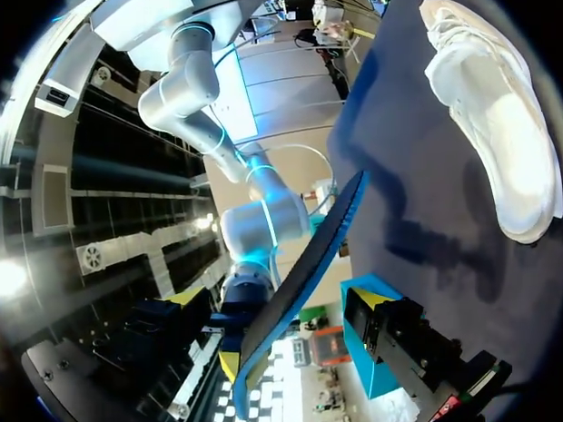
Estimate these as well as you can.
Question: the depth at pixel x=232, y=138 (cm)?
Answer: around 182cm

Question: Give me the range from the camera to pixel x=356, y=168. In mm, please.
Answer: around 663mm

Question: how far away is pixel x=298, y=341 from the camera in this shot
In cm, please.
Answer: around 309cm

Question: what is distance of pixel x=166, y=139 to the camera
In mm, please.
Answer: around 5366mm

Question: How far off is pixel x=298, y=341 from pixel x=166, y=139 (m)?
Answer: around 6.93m

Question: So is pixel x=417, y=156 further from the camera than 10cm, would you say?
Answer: yes

